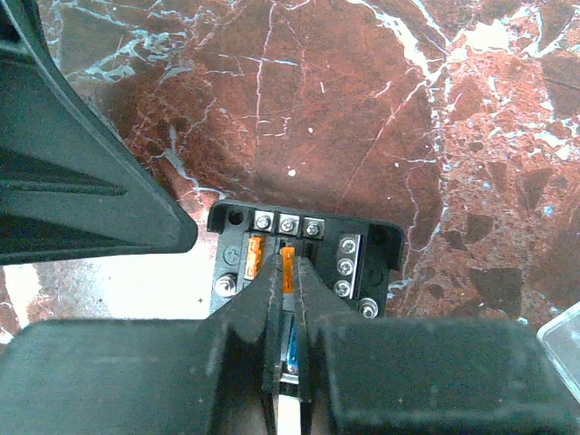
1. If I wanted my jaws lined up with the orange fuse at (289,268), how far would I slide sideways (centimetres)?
0.5 cm right.
